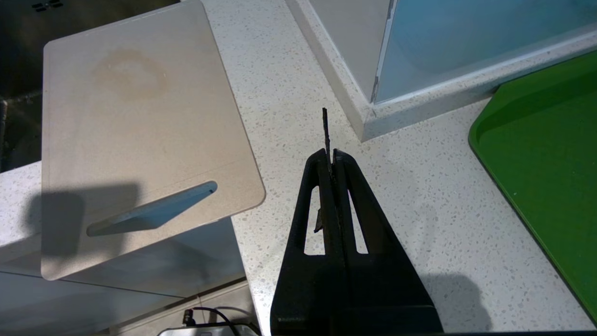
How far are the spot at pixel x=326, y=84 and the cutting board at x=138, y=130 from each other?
approximately 10.0 in
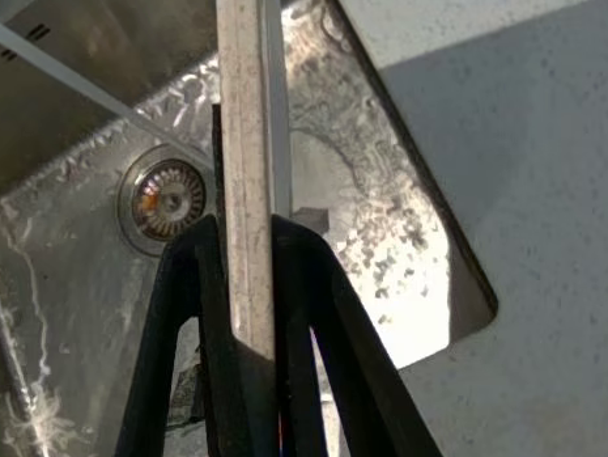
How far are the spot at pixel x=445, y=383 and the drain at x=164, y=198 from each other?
approximately 19.0 in
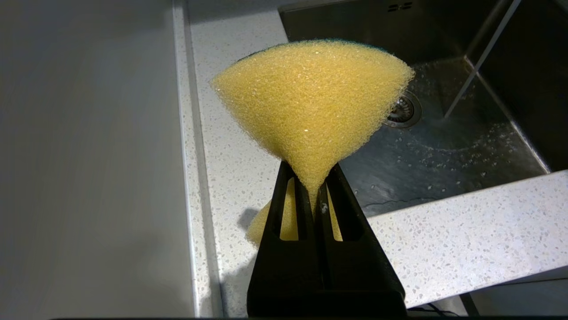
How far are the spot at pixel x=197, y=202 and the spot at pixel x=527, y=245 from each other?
approximately 14.6 in
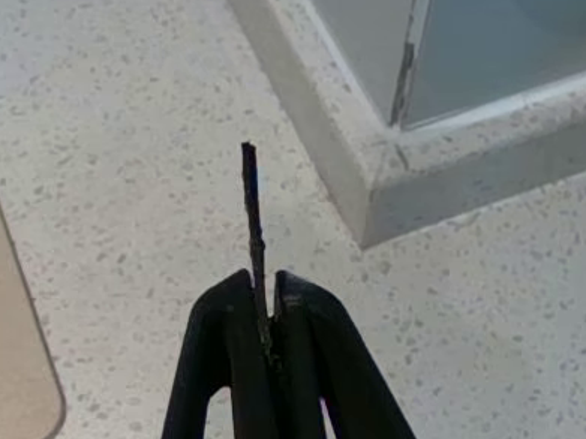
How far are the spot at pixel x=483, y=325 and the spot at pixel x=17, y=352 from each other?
approximately 6.9 in
